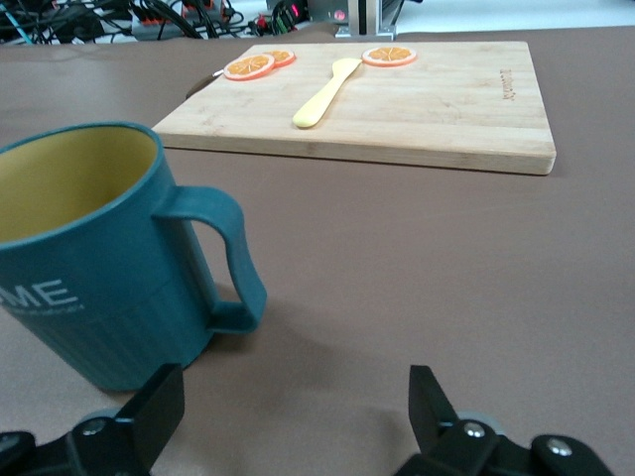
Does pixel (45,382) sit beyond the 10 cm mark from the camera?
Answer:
Yep.
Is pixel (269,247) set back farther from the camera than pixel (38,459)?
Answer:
Yep.
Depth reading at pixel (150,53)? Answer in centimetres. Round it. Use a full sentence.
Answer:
Along the camera's viewing axis, pixel (150,53) is 58 cm out.
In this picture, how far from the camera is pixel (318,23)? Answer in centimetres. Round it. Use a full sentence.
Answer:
The z-distance from the camera to pixel (318,23) is 57 cm.
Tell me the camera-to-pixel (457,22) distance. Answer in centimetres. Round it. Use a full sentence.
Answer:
Pixel (457,22) lies at roughly 57 cm from the camera.
